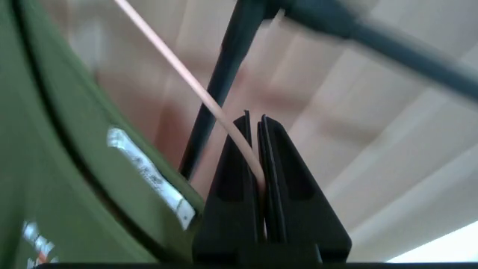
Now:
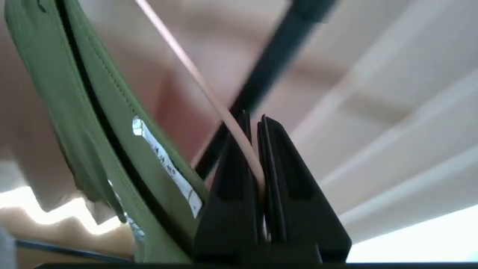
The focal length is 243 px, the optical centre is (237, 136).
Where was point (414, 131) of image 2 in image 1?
[390, 150]
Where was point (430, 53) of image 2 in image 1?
[382, 79]
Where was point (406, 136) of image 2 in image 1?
[384, 155]
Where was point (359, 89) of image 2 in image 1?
[328, 112]
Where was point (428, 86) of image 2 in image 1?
[389, 108]
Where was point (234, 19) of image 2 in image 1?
[212, 58]
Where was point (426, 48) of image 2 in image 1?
[376, 75]
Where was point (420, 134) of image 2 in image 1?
[396, 153]
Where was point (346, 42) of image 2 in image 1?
[307, 73]
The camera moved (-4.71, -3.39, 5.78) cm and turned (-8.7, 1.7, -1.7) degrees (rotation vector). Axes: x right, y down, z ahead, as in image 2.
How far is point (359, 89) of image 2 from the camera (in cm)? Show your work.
In image 1: (328, 112)
Lens distortion: small
Corrected for the turn = (328, 112) rotated by (8.7, -1.7, 1.7) degrees = (323, 77)
Shift in x = 323 - 359 = -36 px
Pixels from centre = 323 - 237 = 86 px
Depth = (focal length * move right - pixels from centre * move ahead) / shift = (243 * (-4.71) - 86 * 5.78) / (-36) = (-1144.53 - 497.08) / (-36) = -1641.61 / (-36) = 45.6 cm
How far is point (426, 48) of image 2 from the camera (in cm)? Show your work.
In image 1: (376, 75)
Lens distortion: small
Corrected for the turn = (376, 75) rotated by (8.7, -1.7, 1.7) degrees = (376, 40)
Shift in x = 376 - 426 = -50 px
Pixels from centre = 376 - 237 = 139 px
Depth = (focal length * move right - pixels from centre * move ahead) / shift = (243 * (-4.71) - 139 * 5.78) / (-50) = (-1144.53 - 803.42) / (-50) = -1947.95 / (-50) = 39.0 cm
